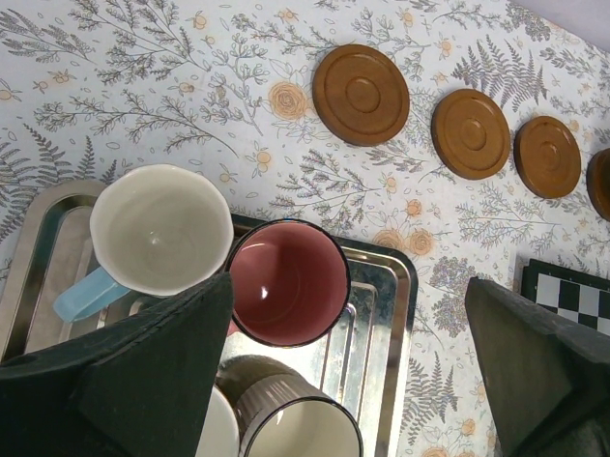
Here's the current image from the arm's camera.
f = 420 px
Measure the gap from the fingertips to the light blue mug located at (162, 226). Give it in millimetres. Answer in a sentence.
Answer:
Measured from the fingertips, the light blue mug located at (162, 226) is 254 mm away.
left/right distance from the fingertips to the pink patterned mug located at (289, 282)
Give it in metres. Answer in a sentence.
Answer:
Relative to the jaws, the side-to-side position of the pink patterned mug located at (289, 282) is 0.061 m to the left.
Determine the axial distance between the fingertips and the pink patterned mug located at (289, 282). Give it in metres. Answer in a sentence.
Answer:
Moving straight along its axis, the tool tip reaches the level of the pink patterned mug located at (289, 282) after 0.139 m.
